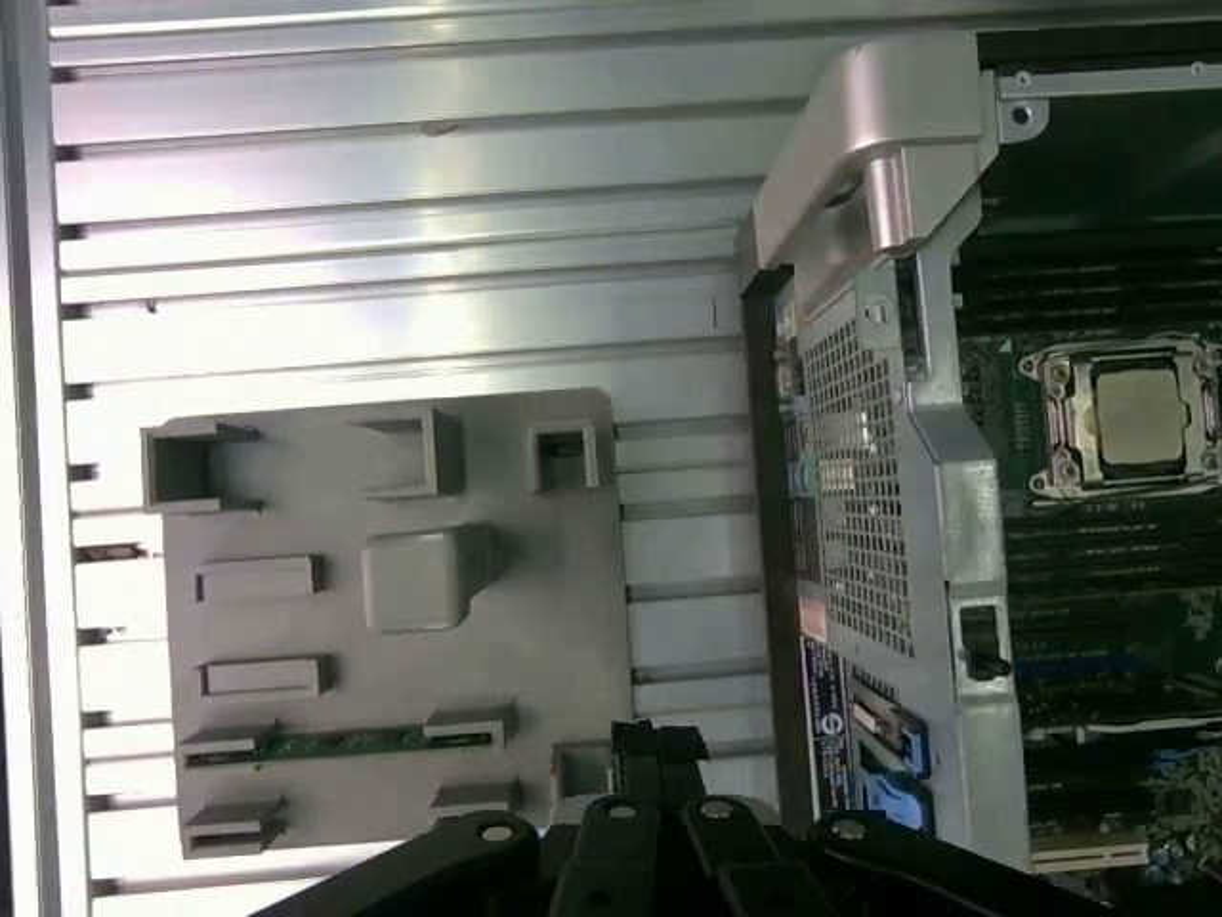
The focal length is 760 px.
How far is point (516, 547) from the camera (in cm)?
36.2
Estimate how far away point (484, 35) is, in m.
0.38
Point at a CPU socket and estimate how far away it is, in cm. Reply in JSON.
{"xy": [1131, 405], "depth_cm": 35.0}
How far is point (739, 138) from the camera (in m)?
0.38
